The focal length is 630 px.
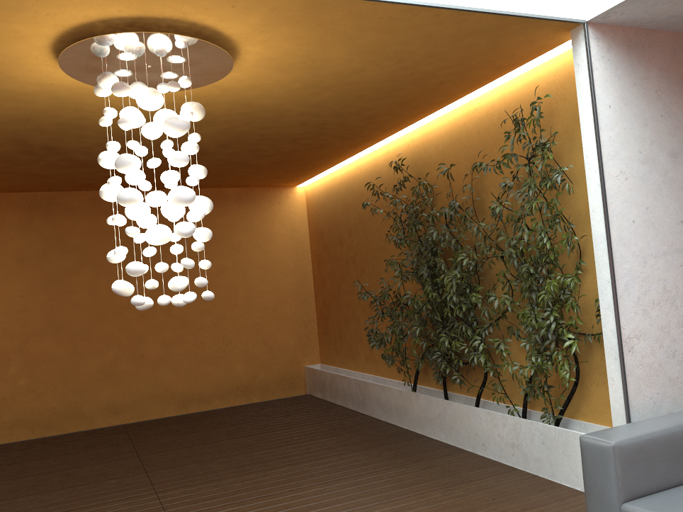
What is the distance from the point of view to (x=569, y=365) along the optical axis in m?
4.14

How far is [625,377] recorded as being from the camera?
12.4ft

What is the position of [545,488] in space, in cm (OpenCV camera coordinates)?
(139, 159, 429)

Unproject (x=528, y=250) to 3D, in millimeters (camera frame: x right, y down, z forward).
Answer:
(1447, -44, 4876)

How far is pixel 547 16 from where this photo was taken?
376cm

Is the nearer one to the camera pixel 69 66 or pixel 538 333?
pixel 69 66

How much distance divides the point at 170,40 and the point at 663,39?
3159mm

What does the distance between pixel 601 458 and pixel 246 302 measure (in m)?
6.26

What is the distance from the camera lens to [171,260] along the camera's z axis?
8.37 meters

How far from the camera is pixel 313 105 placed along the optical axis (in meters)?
5.14

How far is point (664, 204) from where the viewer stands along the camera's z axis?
405 centimetres

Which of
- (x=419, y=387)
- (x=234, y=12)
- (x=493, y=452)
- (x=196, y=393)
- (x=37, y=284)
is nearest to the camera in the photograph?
(x=234, y=12)

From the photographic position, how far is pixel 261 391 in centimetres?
871

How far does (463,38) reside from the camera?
398cm

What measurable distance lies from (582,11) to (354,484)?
11.9 ft

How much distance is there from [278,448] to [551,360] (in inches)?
111

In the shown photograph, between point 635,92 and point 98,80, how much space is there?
130 inches

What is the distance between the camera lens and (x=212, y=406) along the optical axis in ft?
27.7

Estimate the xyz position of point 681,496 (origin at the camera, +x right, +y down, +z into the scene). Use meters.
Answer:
(1.59, 1.13, 2.94)

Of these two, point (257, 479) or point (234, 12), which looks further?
point (257, 479)

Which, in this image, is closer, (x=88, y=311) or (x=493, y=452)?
(x=493, y=452)

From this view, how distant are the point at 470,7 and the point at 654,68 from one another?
1444mm

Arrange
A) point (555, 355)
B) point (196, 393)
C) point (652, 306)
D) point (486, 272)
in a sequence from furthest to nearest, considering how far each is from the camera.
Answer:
point (196, 393) → point (486, 272) → point (555, 355) → point (652, 306)
